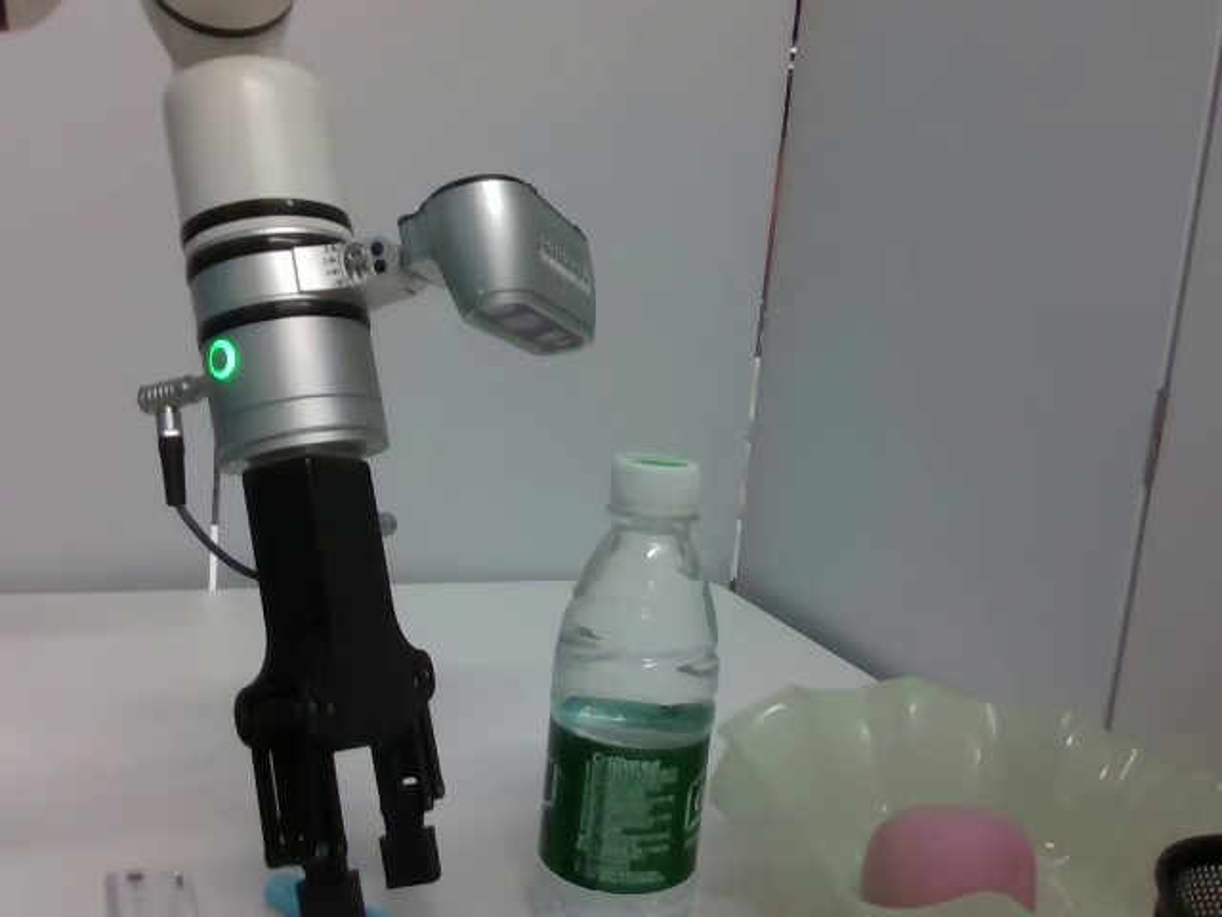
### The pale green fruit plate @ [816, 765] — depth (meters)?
About 0.523 meters

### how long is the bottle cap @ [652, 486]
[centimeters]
About 3.1 centimeters

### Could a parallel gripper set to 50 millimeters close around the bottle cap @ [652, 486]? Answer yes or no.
Yes

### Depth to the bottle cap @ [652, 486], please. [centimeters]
About 39.7 centimeters

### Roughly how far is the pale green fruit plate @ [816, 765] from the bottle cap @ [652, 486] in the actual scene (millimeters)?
About 196 millimeters

